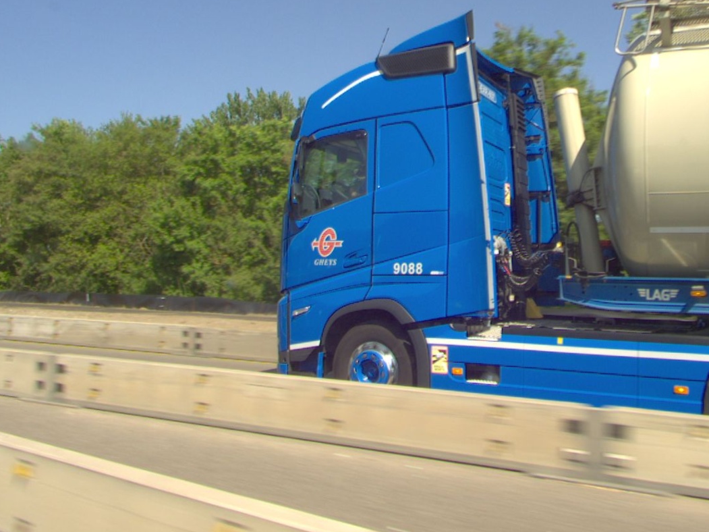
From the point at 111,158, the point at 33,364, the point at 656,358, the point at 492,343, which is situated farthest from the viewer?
the point at 111,158

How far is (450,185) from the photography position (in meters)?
6.29

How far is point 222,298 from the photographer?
984 inches

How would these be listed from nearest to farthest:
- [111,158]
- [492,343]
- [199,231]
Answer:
1. [492,343]
2. [199,231]
3. [111,158]

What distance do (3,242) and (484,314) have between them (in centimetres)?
3621

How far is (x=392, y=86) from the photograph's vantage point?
6.74 m

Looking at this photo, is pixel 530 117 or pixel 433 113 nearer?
pixel 433 113

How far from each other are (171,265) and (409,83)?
2227 cm

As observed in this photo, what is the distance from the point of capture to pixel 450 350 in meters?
6.30

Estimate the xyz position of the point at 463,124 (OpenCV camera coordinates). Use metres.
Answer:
(1.05, -1.31, 6.27)

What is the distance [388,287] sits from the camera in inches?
260

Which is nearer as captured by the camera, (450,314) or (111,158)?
(450,314)

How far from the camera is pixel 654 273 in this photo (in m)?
5.62

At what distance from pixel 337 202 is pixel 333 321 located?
1.18 metres

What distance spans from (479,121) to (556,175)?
6.23 feet

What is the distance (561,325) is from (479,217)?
160cm

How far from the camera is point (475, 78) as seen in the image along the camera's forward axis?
6220 millimetres

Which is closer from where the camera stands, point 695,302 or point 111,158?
point 695,302

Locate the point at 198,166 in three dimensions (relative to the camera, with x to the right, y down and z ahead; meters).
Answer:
(-6.41, -4.03, 28.61)

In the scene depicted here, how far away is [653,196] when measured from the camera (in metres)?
6.18

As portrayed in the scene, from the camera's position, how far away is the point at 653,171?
582 cm

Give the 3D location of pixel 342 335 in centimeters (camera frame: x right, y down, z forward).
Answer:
(-11, 69, 694)

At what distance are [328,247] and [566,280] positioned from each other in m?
2.50
